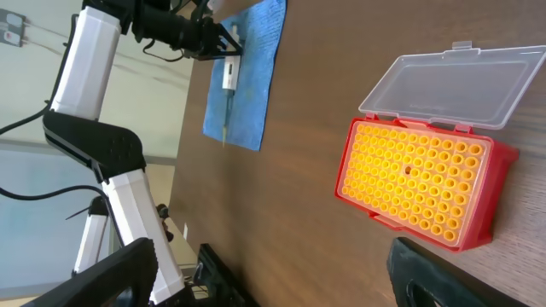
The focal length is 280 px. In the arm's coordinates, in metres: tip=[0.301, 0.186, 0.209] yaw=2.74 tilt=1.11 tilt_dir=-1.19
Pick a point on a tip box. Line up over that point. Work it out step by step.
Tip box: pixel (417, 184)
Spot straight below the gripper: (467, 230)
Error right in the image ≈ -0.032 m
Error up in the image ≈ 0.033 m
Image right, in the arm's axes = (cos(yaw), sin(yaw)) = (cos(2.74), sin(2.74)) = (-0.920, 0.391)
Image up, in the arm's axes = (-sin(yaw), cos(yaw)) = (-0.391, -0.920)
Move = error right · image right + error up · image up = -0.032 · (-0.920, 0.391) + 0.033 · (-0.391, -0.920) = (0.017, -0.043) m
Goal = tip + move = (0.301, 0.186) + (0.017, -0.043) = (0.318, 0.143) m
Distance to move = √(0.017² + (-0.043)²) = 0.046 m
Lined up already (within 0.02 m)? 0.046 ≥ 0.02, so no
